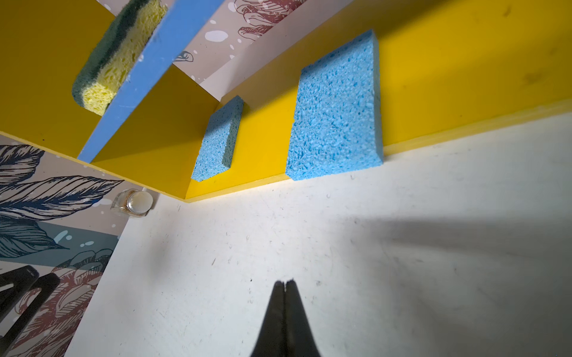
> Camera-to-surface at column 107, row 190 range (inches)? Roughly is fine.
22 inches
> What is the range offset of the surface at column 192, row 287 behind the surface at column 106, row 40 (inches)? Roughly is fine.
3 inches
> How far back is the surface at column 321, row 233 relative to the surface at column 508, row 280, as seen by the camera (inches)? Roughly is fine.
3 inches
